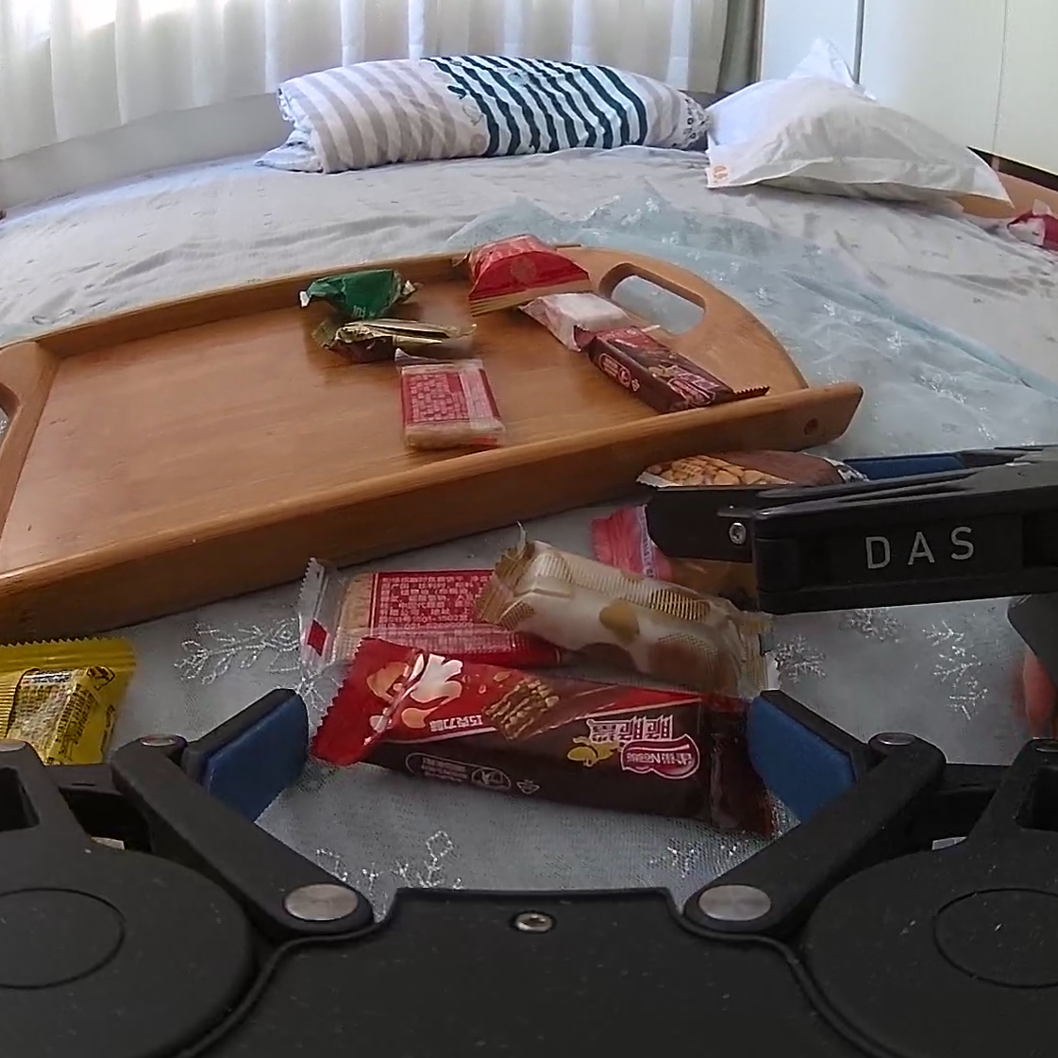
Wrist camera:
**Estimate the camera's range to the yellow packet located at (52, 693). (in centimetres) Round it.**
About 14 centimetres

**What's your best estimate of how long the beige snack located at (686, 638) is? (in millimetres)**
About 71 millimetres

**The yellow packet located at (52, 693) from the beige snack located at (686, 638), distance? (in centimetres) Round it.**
About 16 centimetres

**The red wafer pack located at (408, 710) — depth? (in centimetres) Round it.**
About 14 centimetres

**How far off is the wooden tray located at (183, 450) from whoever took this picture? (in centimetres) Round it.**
About 25 centimetres

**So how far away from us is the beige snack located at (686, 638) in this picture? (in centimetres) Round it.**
About 16 centimetres

